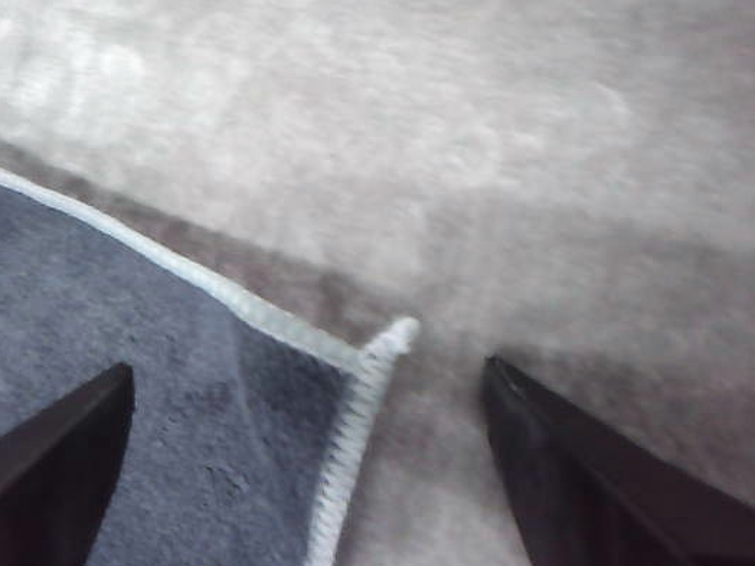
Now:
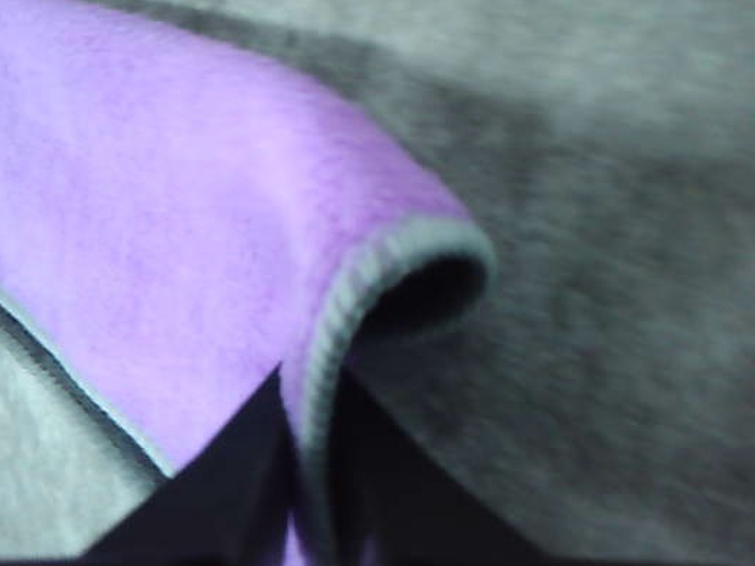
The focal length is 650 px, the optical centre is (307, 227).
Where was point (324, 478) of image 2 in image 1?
on the gripper
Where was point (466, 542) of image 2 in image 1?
on the gripper
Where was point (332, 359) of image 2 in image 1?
moved
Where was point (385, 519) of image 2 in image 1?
on the gripper
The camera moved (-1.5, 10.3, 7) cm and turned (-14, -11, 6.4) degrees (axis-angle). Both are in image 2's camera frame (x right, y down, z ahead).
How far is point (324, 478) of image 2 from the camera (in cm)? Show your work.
Match in image 1: it moves with the camera, so can't triangulate
Depth by eye ≈ 9.4 cm
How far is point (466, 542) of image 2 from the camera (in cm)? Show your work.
Match in image 1: it moves with the camera, so can't triangulate
Depth by eye ≈ 6.9 cm
